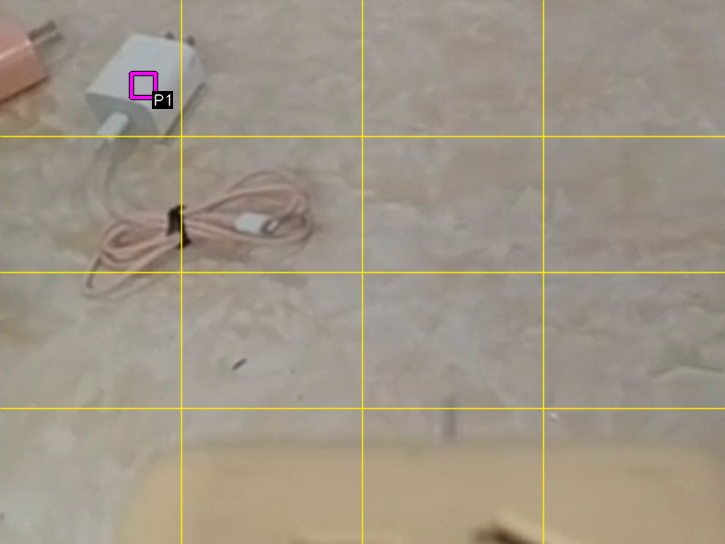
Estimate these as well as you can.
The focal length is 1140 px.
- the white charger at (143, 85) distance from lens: 52.3 centimeters.
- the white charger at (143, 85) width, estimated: 4.5 centimeters.
